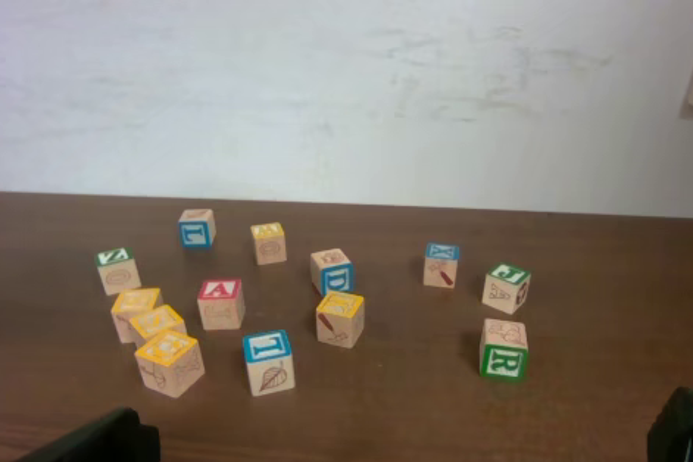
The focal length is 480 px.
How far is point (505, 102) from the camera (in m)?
0.552
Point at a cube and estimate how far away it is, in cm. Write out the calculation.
Pixel: (168, 358)
Edge pixels: (144, 383), (198, 343)
Apparent span = sqrt((198 - 144)**2 + (383 - 343)**2) = 67 px
Real span ~ 4.7 cm
Depth = focal length * real span / apparent span = 480 * 4.7 / 67 = 33.7 cm
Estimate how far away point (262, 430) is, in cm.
30.5
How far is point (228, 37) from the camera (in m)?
0.532
